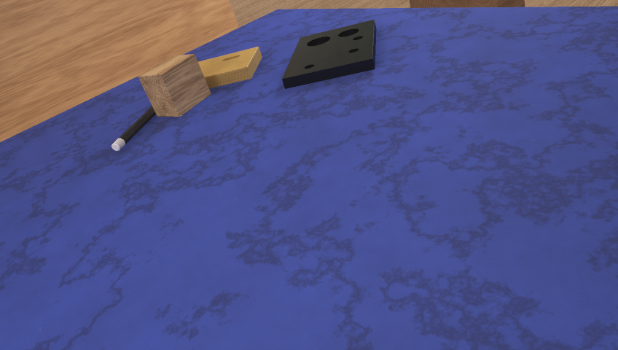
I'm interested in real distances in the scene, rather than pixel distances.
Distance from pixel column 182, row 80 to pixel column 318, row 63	15.4 cm
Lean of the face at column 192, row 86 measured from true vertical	0 deg
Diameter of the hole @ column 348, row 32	2.6 cm
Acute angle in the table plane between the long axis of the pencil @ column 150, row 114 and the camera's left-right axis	77 deg
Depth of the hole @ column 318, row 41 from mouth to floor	0.6 cm
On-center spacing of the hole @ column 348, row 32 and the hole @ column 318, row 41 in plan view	3.8 cm
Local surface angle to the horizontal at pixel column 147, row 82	90 deg
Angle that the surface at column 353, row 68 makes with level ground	90 deg
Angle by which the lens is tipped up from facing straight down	60 deg
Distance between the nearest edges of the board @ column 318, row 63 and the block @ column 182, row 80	10.0 cm
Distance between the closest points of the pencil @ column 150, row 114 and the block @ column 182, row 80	0.4 cm
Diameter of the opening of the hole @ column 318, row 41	3.1 cm
